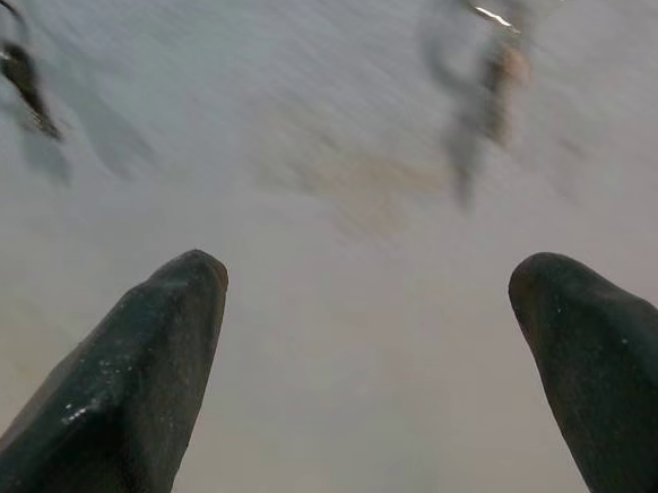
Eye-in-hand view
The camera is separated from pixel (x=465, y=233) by 0.23 m.
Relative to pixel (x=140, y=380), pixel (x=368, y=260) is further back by 0.19 m.
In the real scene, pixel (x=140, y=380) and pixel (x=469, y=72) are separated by 0.18 m, point to point.
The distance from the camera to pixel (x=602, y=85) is 0.18 m.
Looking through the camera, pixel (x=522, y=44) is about 0.18 m away.
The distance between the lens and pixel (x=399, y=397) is 0.30 m.
